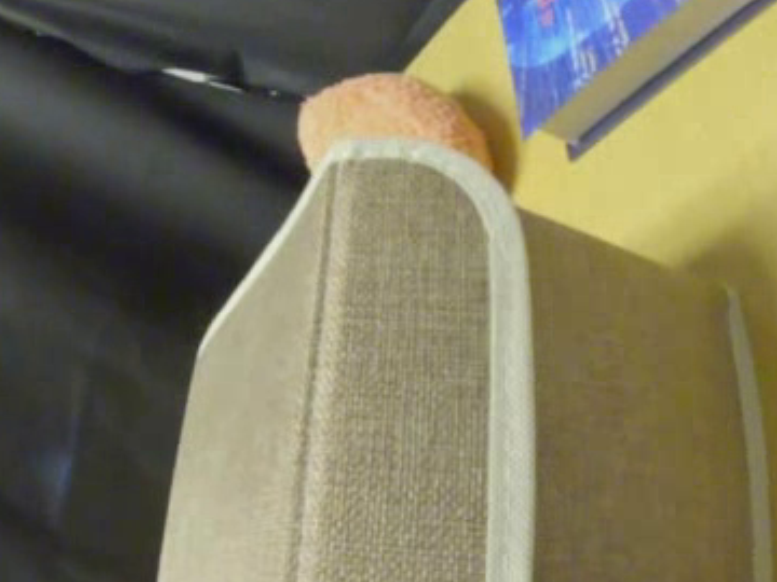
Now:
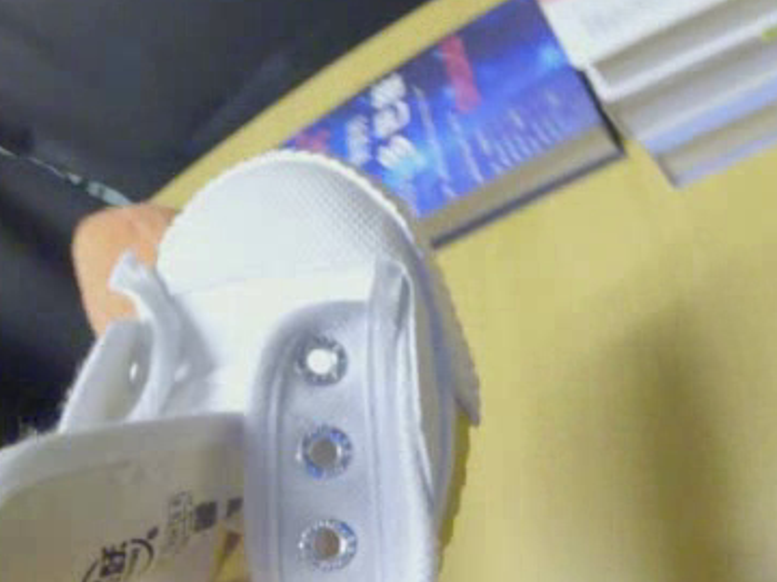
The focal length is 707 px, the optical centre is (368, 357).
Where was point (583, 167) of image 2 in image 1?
out of view
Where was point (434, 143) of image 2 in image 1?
out of view
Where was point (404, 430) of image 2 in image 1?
moved
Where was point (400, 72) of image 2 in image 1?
out of view
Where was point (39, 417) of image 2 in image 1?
hidden
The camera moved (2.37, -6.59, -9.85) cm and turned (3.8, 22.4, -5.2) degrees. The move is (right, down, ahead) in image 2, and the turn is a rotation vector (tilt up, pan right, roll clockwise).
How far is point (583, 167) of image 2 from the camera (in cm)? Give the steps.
Same point in image 1: out of view, so can't triangulate
Estimated depth ≈ 37.7 cm
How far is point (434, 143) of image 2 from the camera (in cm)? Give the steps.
Same point in image 1: out of view, so can't triangulate
Estimated depth ≈ 42.7 cm
